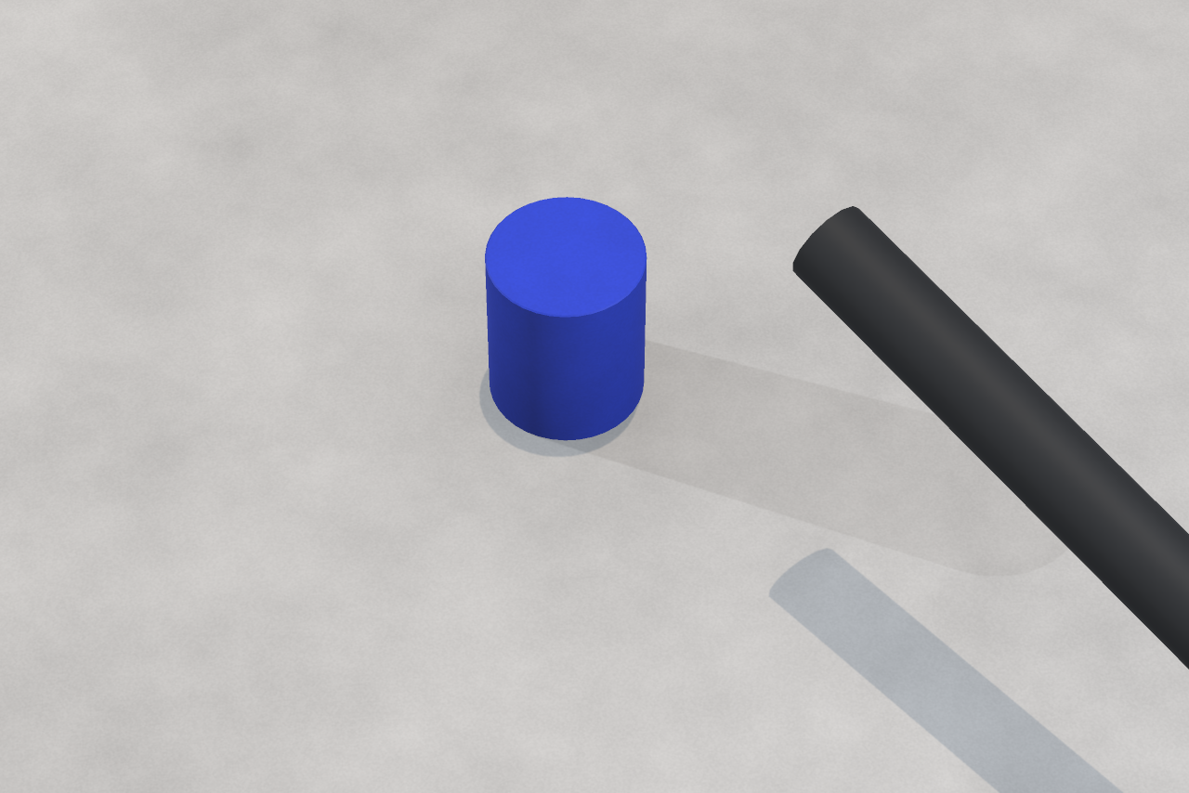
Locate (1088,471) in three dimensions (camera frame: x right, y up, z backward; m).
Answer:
(0.113, -0.017, -0.752)

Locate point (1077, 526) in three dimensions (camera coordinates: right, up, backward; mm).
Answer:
(111, -30, -750)

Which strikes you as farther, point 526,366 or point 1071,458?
point 526,366

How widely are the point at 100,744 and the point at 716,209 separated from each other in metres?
0.246

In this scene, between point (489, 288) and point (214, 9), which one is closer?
point (489, 288)

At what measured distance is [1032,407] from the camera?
0.759m

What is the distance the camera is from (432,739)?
835mm

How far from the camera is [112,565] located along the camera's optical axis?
870mm

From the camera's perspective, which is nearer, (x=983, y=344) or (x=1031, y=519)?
(x=983, y=344)

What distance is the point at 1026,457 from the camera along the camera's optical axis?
0.756 m

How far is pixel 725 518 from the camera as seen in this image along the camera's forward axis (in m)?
0.881

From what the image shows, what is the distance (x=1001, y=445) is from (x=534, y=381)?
0.542ft

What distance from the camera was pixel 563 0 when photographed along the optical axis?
39.72 inches

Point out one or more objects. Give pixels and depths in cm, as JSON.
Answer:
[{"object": "cylinder", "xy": [566, 318], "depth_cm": 85.8}]

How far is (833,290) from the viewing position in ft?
2.554

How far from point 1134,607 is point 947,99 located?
0.272 m

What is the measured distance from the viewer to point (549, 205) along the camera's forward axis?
0.882 meters
